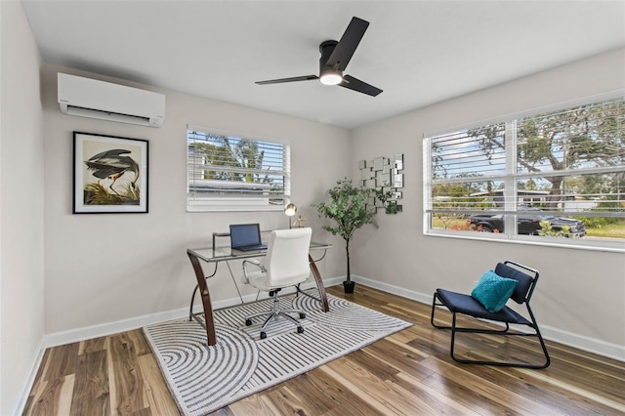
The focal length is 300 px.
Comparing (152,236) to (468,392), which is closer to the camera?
(468,392)

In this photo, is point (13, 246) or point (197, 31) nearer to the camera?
point (13, 246)

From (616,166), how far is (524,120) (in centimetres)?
84

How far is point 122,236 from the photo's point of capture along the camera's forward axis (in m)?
2.94

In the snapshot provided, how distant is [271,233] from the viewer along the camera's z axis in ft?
8.80

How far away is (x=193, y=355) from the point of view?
2.43 metres

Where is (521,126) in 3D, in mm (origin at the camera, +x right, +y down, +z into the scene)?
(2099, -817, 2965)

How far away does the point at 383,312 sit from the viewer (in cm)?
341

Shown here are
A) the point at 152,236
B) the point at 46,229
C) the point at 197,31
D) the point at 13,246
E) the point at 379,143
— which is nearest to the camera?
the point at 13,246

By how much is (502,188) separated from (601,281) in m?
1.12

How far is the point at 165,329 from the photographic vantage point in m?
2.94

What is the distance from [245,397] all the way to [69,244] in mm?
2141

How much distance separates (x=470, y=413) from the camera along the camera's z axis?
1.77 meters

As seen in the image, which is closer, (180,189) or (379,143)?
(180,189)

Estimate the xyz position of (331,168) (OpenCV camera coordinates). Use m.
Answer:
(0.30, -0.61, 4.59)

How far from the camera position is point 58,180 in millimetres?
2641

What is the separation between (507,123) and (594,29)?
3.34 ft

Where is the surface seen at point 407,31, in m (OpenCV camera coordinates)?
(0.69, -1.28, 2.14)

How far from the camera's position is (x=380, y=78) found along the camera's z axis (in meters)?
2.91

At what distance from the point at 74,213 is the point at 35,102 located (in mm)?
963

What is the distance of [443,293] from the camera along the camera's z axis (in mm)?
2717

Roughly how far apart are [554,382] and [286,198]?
3188mm

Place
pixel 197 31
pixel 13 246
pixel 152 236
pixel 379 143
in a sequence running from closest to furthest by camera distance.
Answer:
pixel 13 246, pixel 197 31, pixel 152 236, pixel 379 143
